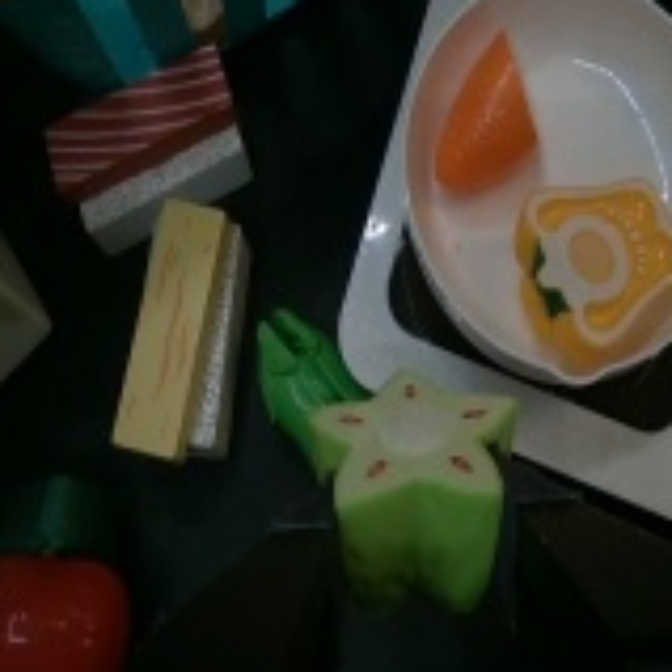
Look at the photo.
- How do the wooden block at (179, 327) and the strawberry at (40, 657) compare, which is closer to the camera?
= strawberry
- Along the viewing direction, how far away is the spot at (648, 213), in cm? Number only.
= 26.5
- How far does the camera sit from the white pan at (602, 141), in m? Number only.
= 0.291
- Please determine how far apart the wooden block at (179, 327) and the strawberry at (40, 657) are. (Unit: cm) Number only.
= 11.2
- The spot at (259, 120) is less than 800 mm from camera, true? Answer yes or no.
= Yes.
